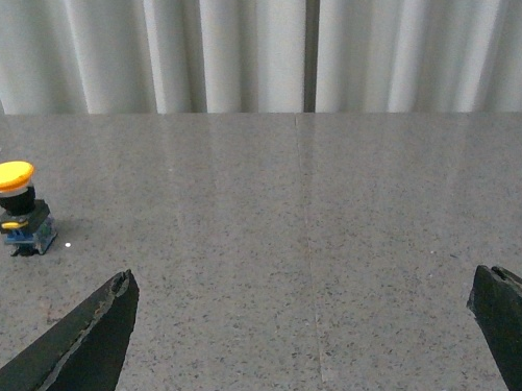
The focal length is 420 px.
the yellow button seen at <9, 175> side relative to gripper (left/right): left
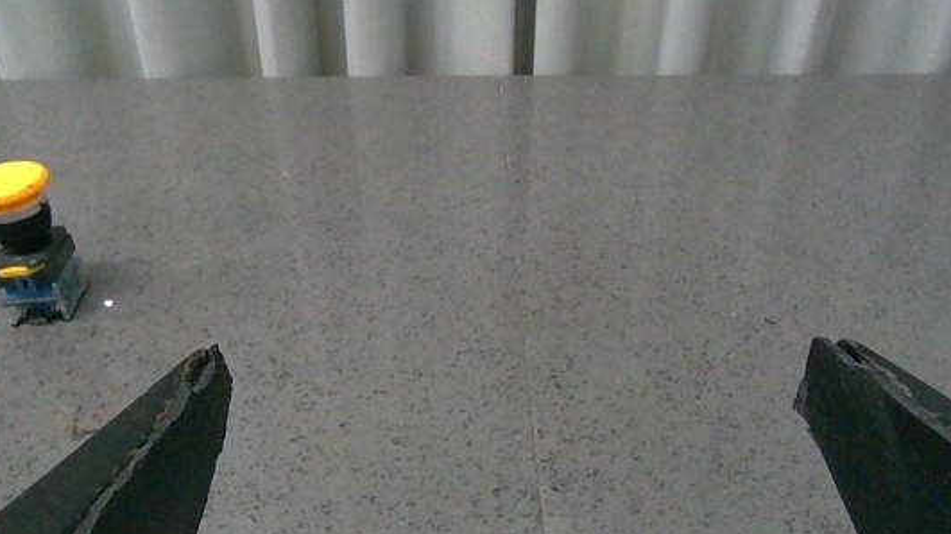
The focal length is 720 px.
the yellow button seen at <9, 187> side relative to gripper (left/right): left
